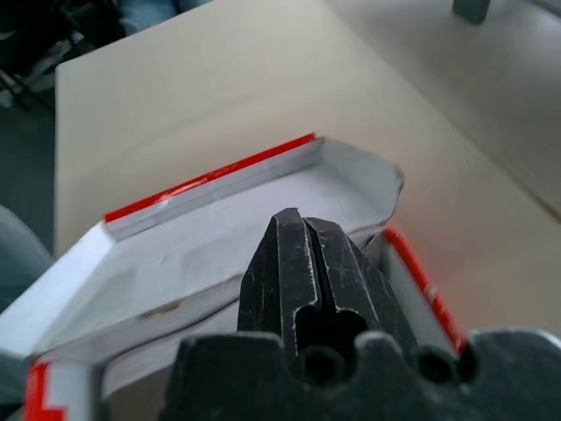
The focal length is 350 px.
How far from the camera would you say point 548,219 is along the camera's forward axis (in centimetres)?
21.1

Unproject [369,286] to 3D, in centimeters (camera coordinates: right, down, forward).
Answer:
(1.7, 1.4, 6.4)

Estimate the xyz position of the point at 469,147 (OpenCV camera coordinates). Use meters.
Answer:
(0.143, -0.046, 0.253)

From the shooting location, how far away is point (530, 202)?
0.22m

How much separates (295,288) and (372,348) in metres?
0.02

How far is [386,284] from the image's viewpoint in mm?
67

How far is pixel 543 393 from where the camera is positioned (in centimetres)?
4.5

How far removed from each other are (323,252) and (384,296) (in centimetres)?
1.5

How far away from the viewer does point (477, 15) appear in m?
0.32

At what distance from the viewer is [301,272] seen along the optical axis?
6.5 centimetres

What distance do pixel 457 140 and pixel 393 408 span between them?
0.848ft

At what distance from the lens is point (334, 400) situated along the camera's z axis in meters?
0.04

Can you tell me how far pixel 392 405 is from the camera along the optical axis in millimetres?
45

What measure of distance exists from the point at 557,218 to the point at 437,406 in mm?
225

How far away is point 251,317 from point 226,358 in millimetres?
15

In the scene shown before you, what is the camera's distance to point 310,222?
0.08 metres

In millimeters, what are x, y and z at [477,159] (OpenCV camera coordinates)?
(144, -36, 246)
